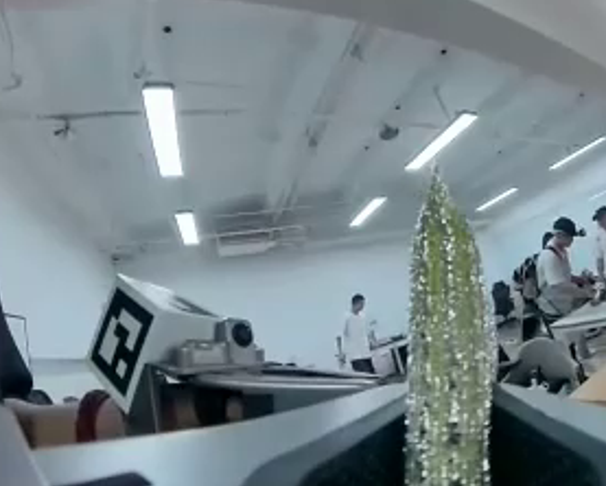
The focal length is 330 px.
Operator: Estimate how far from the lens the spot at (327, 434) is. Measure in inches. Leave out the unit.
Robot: 3.1
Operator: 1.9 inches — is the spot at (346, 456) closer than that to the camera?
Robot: No
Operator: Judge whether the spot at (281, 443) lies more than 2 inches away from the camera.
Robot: Yes
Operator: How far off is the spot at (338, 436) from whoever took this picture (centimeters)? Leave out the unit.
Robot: 7.9
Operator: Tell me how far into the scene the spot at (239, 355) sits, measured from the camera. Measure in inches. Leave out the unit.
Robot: 10.5
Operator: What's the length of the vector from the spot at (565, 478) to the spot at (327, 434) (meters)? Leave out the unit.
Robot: 0.060
